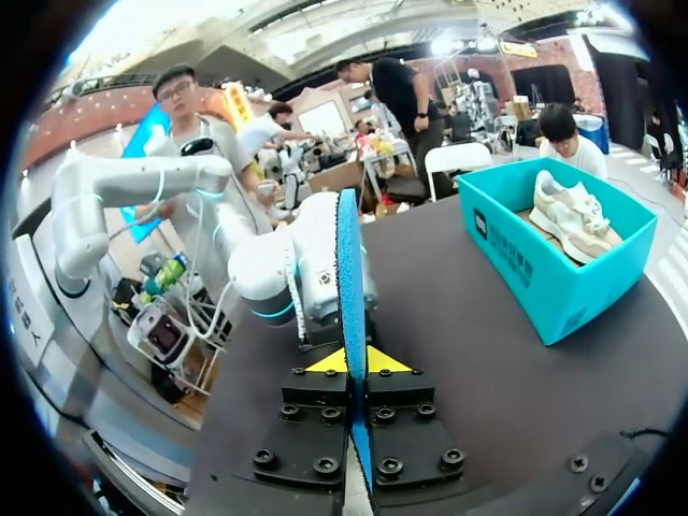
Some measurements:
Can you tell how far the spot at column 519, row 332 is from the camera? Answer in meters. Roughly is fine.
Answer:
0.3 meters
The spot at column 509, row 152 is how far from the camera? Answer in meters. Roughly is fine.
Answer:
2.6 meters
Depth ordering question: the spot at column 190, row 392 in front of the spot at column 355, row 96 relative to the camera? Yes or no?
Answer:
yes
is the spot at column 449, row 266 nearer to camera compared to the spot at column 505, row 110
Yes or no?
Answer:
yes
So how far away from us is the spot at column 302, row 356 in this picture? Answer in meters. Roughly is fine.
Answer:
0.4 meters
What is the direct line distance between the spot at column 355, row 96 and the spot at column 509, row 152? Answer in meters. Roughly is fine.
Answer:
4.9 meters
